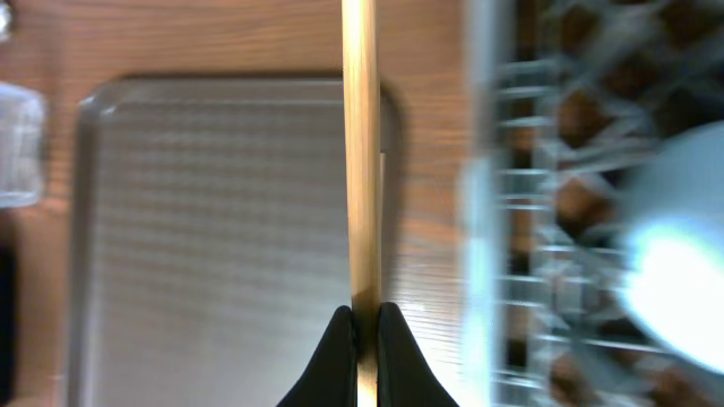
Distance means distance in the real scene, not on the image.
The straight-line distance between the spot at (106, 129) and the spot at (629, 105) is 412 millimetres.
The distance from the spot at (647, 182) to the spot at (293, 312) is 241 millimetres.
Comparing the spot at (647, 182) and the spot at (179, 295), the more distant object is the spot at (179, 295).
